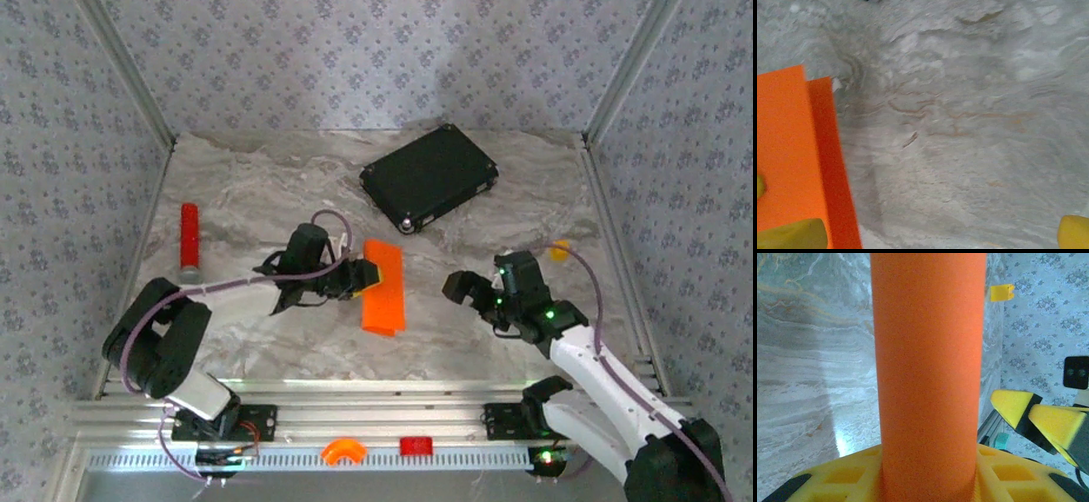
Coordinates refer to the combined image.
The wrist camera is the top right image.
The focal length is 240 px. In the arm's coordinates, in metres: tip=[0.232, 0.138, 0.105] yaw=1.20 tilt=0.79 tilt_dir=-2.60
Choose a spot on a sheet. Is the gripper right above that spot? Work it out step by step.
Sheet: at (787, 163)
Going straight down, the gripper lands at: (1025, 189)
Offset right in the picture: about -0.149 m
Offset up in the picture: about 0.019 m
Picture right, in the arm's axes = (cos(yaw), sin(yaw)) = (cos(1.20), sin(1.20)) = (0.362, 0.932)
Picture up, in the arm's axes = (-sin(yaw), cos(yaw)) = (-0.932, 0.362)
Move = offset right * picture right + offset up * picture up = -0.149 * (0.362, 0.932) + 0.019 * (-0.932, 0.362) = (-0.072, -0.132) m
Target = tip + move = (0.232, 0.138) + (-0.072, -0.132) = (0.160, 0.006) m
Length of the move = sqrt((-0.072)^2 + (-0.132)^2) = 0.150 m
Lined up (within 0.02 m)? 0.150 >= 0.02, so no
